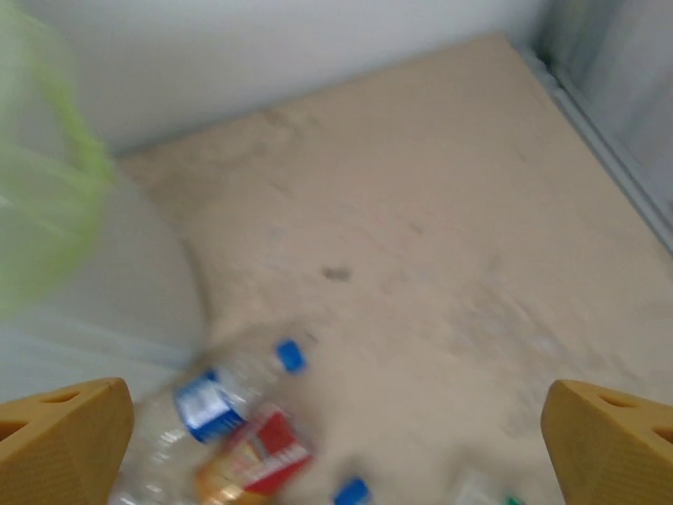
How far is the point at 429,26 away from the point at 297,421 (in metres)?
0.504

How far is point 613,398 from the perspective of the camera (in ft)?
0.265

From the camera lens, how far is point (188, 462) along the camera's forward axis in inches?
14.57

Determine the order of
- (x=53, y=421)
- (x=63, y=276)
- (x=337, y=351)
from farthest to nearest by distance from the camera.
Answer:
(x=337, y=351)
(x=63, y=276)
(x=53, y=421)

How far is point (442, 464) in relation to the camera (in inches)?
14.10

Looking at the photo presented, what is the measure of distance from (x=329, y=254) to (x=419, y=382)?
0.163 metres

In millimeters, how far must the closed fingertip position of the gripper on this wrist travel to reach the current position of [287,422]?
270

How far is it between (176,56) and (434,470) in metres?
0.516

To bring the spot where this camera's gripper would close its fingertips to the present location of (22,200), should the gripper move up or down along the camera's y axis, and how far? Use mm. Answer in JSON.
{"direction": "up", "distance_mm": 55}

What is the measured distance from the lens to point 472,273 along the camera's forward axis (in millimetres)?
427

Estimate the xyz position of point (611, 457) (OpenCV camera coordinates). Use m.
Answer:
(0.048, 0.036, 0.071)

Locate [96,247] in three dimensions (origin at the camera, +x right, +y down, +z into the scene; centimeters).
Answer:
(-14.4, -0.1, 24.9)

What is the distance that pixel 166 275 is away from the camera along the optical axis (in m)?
0.362

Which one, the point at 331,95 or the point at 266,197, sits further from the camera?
the point at 331,95

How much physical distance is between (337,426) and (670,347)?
1.017ft

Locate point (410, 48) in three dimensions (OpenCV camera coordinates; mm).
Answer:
(105, -275, 563)

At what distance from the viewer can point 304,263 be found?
0.459 metres

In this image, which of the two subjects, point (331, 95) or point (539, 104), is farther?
point (331, 95)

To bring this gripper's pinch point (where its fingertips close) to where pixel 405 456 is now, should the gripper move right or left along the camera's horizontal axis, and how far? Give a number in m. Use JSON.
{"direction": "right", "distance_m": 0.063}

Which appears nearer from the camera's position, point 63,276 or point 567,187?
point 63,276

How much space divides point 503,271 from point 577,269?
72 mm

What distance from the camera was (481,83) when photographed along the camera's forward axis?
53.1 cm

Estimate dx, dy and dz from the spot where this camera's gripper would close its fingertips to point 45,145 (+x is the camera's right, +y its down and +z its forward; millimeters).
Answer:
(-141, -85, 107)

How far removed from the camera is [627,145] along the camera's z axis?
19.90 inches

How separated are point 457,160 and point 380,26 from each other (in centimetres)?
20.1

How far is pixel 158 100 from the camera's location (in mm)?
527

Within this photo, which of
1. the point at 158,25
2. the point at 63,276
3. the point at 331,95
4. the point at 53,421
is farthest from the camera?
the point at 331,95
